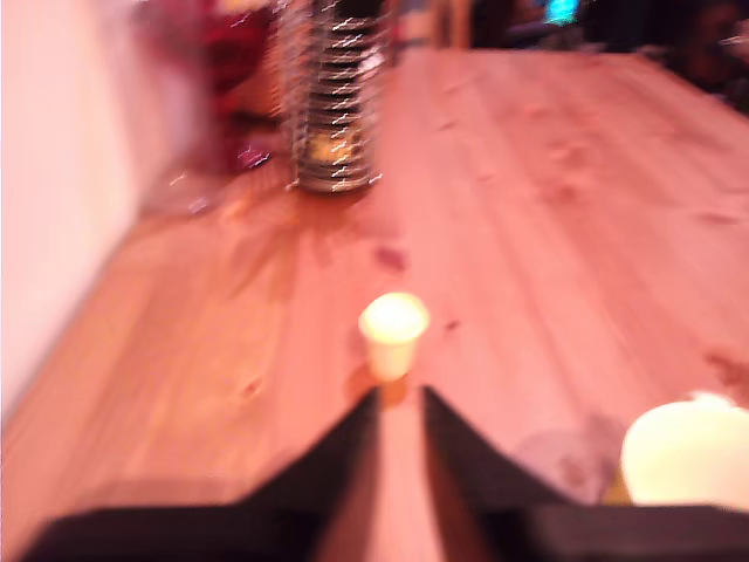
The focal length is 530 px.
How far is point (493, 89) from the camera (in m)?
0.822
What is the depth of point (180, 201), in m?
0.485
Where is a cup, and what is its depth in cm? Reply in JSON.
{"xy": [393, 322], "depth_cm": 29.9}
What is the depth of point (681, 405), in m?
0.208
